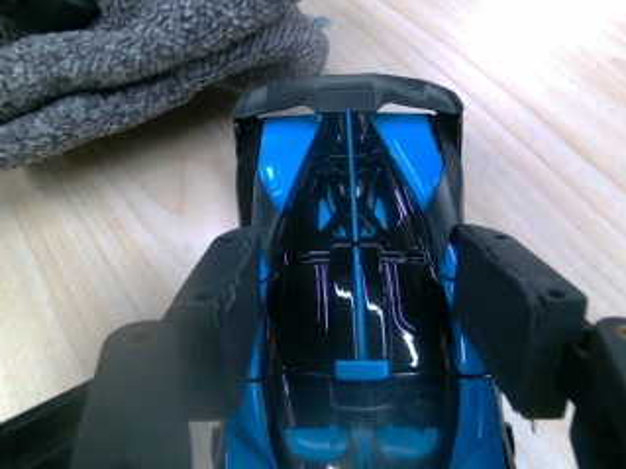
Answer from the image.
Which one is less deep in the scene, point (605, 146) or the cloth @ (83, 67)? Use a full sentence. Comparing point (605, 146) with the cloth @ (83, 67), the nearer to the camera is the cloth @ (83, 67).
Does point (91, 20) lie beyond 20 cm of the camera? No
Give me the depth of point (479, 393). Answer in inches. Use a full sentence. From where the picture was taken, point (479, 393) is about 3.3 in away.
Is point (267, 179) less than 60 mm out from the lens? No
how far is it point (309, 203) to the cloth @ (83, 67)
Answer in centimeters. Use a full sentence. The estimated distance from the cloth @ (83, 67) to point (309, 203) is 8.3 cm.
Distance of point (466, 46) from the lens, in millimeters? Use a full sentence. The camera sees point (466, 46) at a depth of 185 mm.
